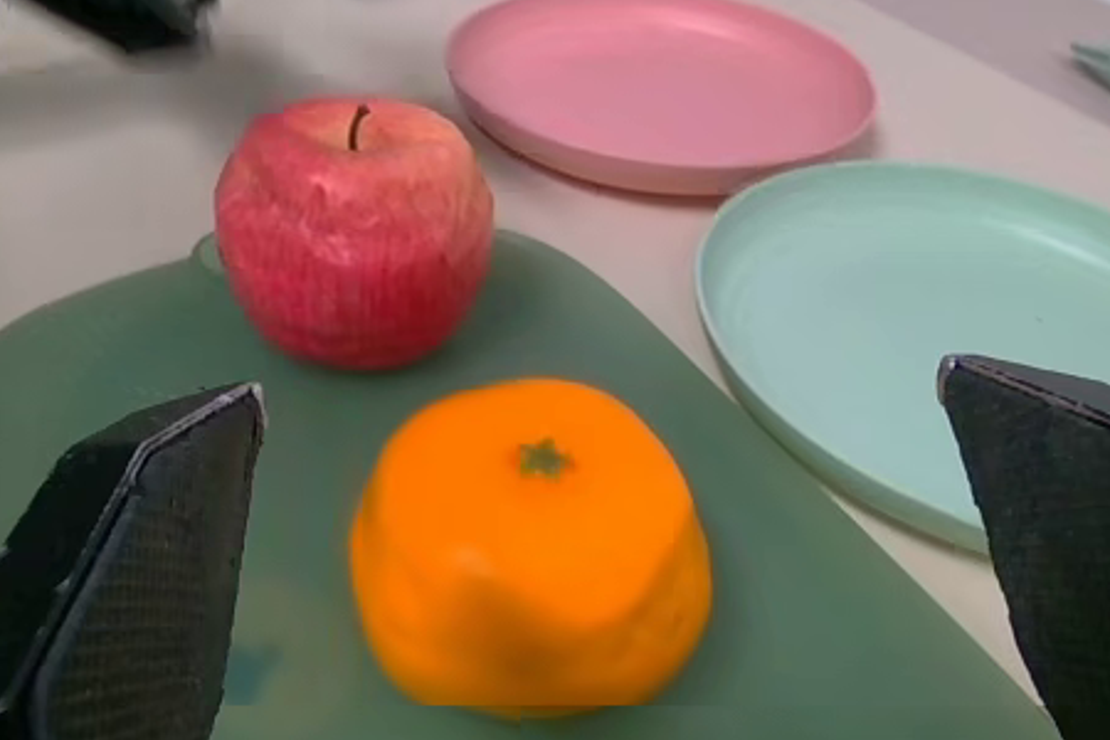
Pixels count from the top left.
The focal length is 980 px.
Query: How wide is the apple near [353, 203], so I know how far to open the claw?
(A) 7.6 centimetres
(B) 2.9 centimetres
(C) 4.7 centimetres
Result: A
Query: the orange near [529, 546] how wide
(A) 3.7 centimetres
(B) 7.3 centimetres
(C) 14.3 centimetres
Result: B
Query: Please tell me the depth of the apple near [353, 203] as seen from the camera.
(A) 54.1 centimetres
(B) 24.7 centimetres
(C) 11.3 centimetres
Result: B
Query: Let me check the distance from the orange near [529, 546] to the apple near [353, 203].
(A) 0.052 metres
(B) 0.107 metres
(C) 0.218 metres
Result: B
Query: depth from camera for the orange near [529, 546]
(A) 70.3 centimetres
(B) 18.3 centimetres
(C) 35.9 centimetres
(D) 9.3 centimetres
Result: B
